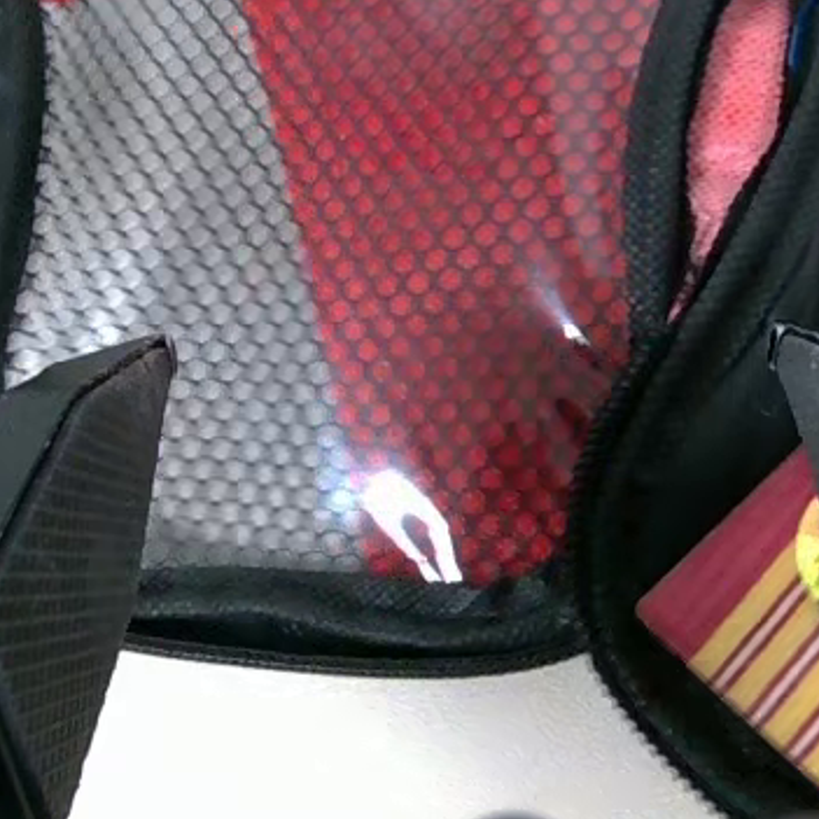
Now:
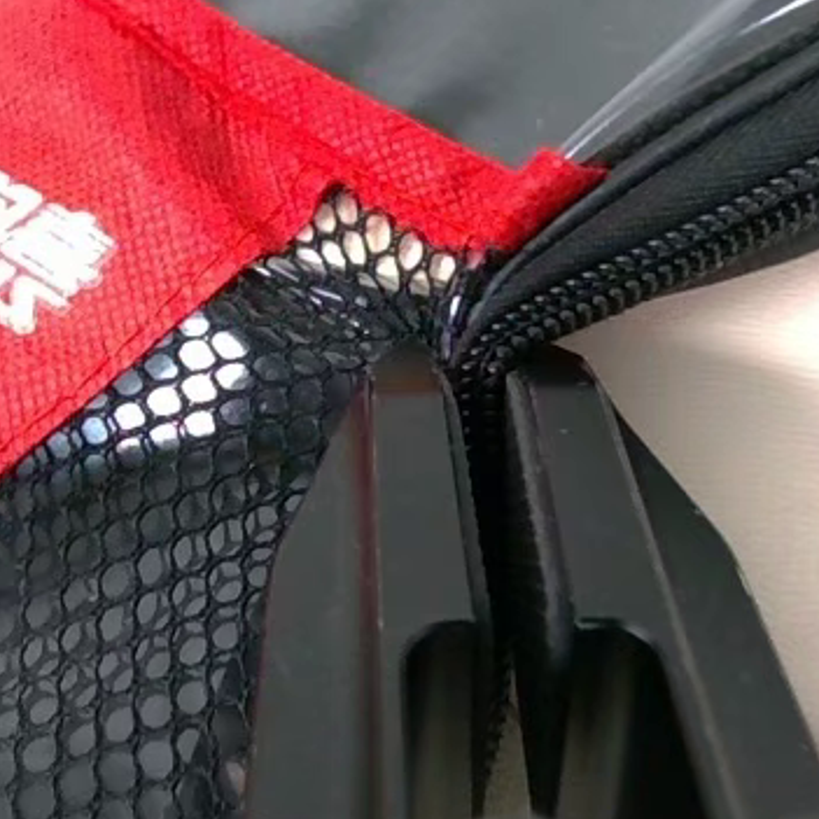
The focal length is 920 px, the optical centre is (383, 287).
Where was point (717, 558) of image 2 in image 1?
on the gripper
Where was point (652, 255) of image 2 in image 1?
moved
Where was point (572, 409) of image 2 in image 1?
on the gripper
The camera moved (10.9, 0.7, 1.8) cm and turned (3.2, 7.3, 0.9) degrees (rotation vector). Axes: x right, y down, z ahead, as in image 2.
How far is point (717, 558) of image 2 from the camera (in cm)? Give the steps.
Match in image 1: it moves with the camera, so can't triangulate
Estimated depth ≈ 6.4 cm
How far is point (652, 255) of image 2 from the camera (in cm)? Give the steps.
Match in image 1: it moved, so can't triangulate
Estimated depth ≈ 8.0 cm
